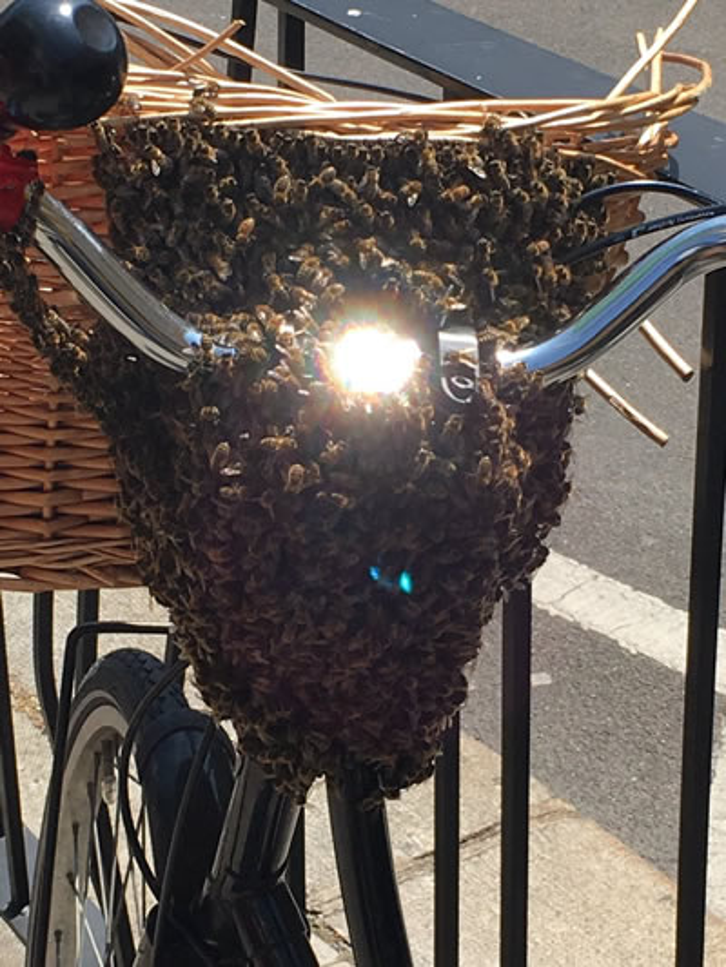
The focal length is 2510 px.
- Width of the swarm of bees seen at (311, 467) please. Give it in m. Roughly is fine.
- Around 0.33 m across.
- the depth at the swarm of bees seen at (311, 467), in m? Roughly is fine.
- 1.25 m from the camera.
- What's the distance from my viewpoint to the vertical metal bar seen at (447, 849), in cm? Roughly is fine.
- Estimated at 184 cm.
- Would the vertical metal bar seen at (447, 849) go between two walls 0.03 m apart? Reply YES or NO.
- YES
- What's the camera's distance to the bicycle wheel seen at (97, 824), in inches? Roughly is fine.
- I'd estimate 73 in.
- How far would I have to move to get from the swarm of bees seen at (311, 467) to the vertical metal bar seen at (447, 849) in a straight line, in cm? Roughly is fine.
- The distance is about 66 cm.
